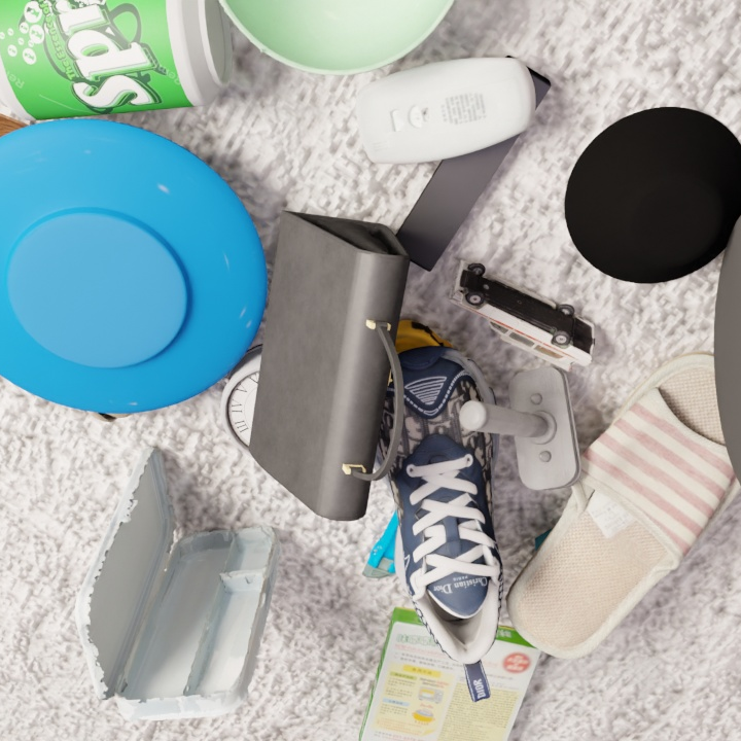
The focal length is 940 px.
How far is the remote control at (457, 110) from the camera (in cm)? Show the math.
Opposite edges: (358, 127), (536, 92)
True size across the line of sight ≈ 11.6 cm
Apparent size = √((536 − 358)² + (127 − 92)²) = 181 px
Distance = focal length × true size / apparent size = 940 × 11.6 / 181 = 60.2 cm
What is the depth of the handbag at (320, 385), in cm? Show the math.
Opposite edges: (353, 219), (306, 506)
True size across the line of sight ≈ 18.1 cm
Apparent size = √((353 − 306)² + (506 − 219)²) = 291 px
Distance = focal length × true size / apparent size = 940 × 18.1 / 291 = 58.5 cm
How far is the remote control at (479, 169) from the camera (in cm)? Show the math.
Opposite edges: (535, 70), (410, 260)
True size across the line of sight ≈ 15.4 cm
Apparent size = √((535 − 410)² + (260 − 70)²) = 227 px
Distance = focal length × true size / apparent size = 940 × 15.4 / 227 = 63.8 cm
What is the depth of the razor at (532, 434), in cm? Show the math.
Opposite edges: (537, 368), (537, 490)
True size across the line of sight ≈ 8.4 cm
Apparent size = 490 − 368 = 122 px
Distance = focal length × true size / apparent size = 940 × 8.4 / 122 = 64.7 cm
